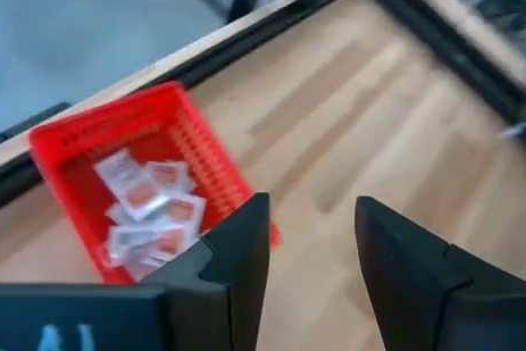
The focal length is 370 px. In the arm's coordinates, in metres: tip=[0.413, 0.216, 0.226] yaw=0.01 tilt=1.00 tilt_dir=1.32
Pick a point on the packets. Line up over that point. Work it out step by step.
Packets: pixel (148, 207)
Where the gripper would land: (199, 326)
Error right in the picture ≈ -0.054 m
Error up in the picture ≈ 0.078 m
Picture right, in the arm's axes = (cos(yaw), sin(yaw)) = (cos(0.01), sin(0.01)) = (1.000, 0.010)
Picture up, in the arm's axes = (-sin(yaw), cos(yaw)) = (-0.010, 1.000)
Move = error right * picture right + error up * picture up = -0.054 * (1.000, 0.010) + 0.078 * (-0.010, 1.000) = (-0.055, 0.077) m
New position = tip + move = (0.413, 0.216) + (-0.055, 0.077) = (0.358, 0.293) m
Length of the move = sqrt((-0.055)^2 + 0.077^2) = 0.095 m
Lined up before moving (within 0.02 m)? 0.095 >= 0.02, so no
